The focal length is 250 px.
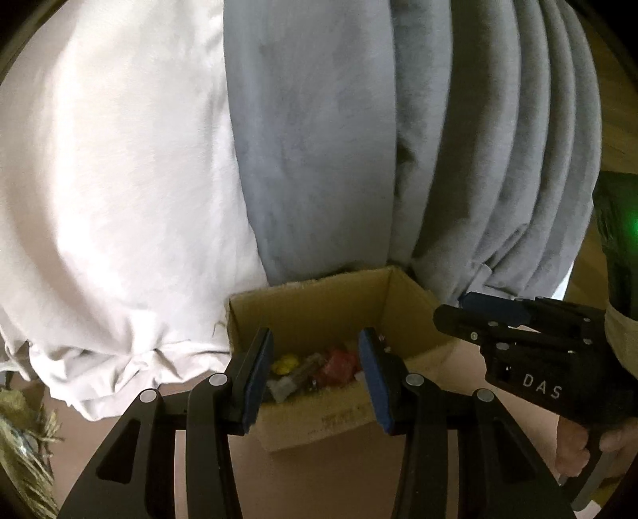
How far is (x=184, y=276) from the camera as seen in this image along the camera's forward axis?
8.40 inches

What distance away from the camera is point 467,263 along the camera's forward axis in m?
0.28

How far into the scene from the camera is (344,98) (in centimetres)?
17.7

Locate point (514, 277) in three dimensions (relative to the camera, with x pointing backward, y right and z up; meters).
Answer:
(-0.380, 0.408, -0.014)

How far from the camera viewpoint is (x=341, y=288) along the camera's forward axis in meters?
0.32

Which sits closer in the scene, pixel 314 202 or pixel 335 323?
pixel 314 202

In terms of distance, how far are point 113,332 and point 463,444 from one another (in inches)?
15.85

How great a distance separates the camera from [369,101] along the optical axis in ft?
0.57

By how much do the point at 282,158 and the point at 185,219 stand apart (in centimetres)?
11.6

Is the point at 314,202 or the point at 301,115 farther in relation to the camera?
the point at 314,202

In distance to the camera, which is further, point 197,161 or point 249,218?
point 249,218

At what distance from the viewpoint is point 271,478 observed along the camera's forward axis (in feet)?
0.70

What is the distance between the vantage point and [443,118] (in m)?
0.19

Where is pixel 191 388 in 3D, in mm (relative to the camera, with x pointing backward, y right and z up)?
(-314, -194, -182)

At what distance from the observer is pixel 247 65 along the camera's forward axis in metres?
0.17

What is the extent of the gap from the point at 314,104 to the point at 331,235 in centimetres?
14.4

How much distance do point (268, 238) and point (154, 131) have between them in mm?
194

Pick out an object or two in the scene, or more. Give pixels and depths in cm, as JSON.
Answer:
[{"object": "white curtain", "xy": [120, 180], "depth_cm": 13.5}, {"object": "open cardboard box", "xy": [311, 308], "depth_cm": 31.8}, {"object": "table", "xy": [339, 479], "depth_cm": 21.2}, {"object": "grey curtain", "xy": [339, 140], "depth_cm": 20.3}]
